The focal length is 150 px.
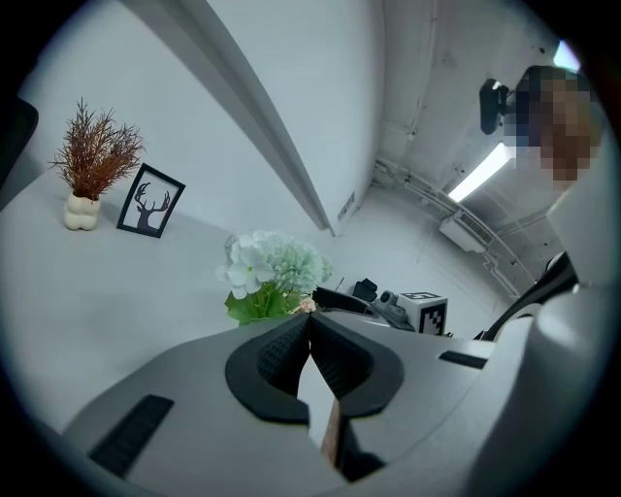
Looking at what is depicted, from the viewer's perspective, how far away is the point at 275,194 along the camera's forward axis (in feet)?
3.808

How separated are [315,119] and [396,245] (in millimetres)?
2753

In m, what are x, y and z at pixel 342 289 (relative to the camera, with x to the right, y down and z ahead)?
(0.678, 0.918, 2.828)

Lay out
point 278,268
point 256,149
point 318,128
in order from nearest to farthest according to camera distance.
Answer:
point 278,268, point 256,149, point 318,128

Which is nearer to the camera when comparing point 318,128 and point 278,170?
point 318,128

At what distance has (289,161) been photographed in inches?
40.41

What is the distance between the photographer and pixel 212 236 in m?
0.708

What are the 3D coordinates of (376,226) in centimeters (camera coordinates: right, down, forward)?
(145.7, -37.3, 292.4)

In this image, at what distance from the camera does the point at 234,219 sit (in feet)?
3.169

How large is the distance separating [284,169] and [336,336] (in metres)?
1.203

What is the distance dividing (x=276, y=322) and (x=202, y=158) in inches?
32.89

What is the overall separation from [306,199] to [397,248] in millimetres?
2240

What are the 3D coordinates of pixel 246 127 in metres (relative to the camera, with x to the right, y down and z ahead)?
(-0.336, -0.641, 0.643)

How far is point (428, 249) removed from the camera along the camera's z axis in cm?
253.2

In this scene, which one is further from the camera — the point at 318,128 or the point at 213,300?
the point at 318,128

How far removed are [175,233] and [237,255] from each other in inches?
22.46

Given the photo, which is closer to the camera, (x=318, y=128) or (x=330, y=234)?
(x=318, y=128)

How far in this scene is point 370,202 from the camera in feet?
10.064

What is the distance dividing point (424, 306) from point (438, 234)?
356.5 cm

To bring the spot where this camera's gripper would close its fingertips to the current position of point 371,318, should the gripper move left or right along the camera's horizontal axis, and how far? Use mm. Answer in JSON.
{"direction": "right", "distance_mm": 71}

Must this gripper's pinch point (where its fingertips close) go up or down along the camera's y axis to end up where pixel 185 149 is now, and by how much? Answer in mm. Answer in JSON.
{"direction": "up", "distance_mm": 484}

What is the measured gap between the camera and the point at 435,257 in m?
2.459

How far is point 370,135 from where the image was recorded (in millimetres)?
1565

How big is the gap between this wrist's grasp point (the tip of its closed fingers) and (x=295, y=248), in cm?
5.9

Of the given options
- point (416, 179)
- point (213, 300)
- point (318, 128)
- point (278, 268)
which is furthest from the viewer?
point (416, 179)

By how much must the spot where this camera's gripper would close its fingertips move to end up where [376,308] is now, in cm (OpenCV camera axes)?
(10.1, 4.9, 9.9)

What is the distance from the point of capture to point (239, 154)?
715 millimetres
